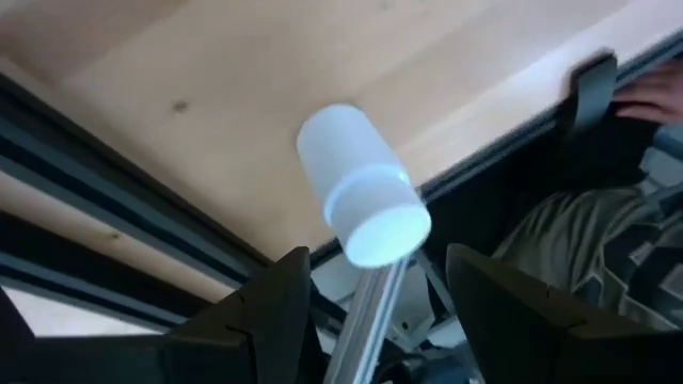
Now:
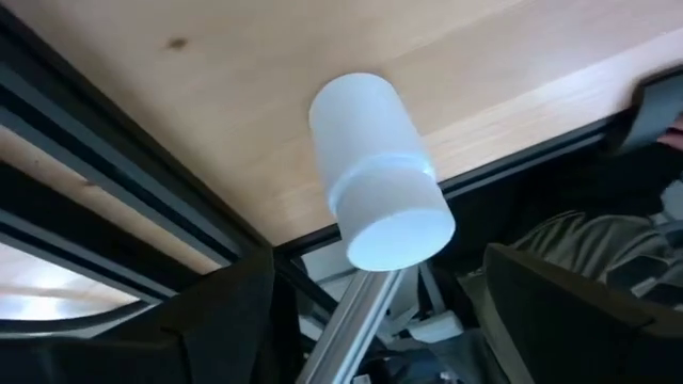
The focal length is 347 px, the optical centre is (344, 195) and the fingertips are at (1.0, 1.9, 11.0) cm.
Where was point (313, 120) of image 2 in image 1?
[300, 151]
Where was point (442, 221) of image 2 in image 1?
[418, 214]
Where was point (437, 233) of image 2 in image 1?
[415, 225]
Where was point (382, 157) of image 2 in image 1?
[361, 171]
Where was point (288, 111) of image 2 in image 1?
[278, 148]
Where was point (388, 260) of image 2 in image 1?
[380, 255]
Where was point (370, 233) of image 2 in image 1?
[362, 232]
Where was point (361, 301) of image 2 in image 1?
[368, 304]
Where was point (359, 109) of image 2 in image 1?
[337, 136]
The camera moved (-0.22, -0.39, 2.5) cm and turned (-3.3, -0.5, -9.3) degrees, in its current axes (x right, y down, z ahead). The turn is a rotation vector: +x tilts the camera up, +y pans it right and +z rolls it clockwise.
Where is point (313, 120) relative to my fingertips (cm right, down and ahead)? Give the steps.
Match in image 1: (300, 151)
Lens distortion: small
Without the rotation = (300, 151) rotated by (3.3, 0.5, 9.3) degrees = (312, 124)
Parallax in y = 124 - 120 = 4 px, too small to triangulate
Depth ≈ 15.3 cm
Right of the camera = (x - centre x) × depth / focal length = (313 - 344) × 15.3 / 347 = -1.4 cm
Down from the camera = (y - centre y) × depth / focal length = (120 - 195) × 15.3 / 347 = -3.3 cm
Offset = (right, down, depth) - fingertips = (-1.4, -3.3, 15.3) - (1.0, 1.9, 11.0) = (-2.4, -5.2, 4.3) cm
Is that point where the fingertips would close? no
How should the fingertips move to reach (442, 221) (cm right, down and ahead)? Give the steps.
Match in image 1: (418, 214)
Lens distortion: small
Without the rotation = (418, 214) rotated by (3.3, 0.5, 9.3) degrees = (419, 206)
Parallax in x = 419 - 442 = -23 px
Pixels from centre = 419 - 344 = 75 px
Depth = (focal length × move right - pixels from centre × move ahead) / parallax = (347 × (-0.22) - 75 × 2.5) / (-23) = (-76.34 - 187.5) / (-23) = -263.84 / (-23) = 11.5 cm
Right of the camera = (x - centre x) × depth / focal length = (442 - 344) × 11.5 / 347 = 3.2 cm
Down from the camera = (y - centre y) × depth / focal length = (221 - 195) × 11.5 / 347 = 0.9 cm
Offset = (right, down, depth) - fingertips = (3.2, 0.9, 11.5) - (1.0, 1.9, 11.0) = (2.2, -1.0, 0.5) cm
Is that point where the fingertips would close? maybe
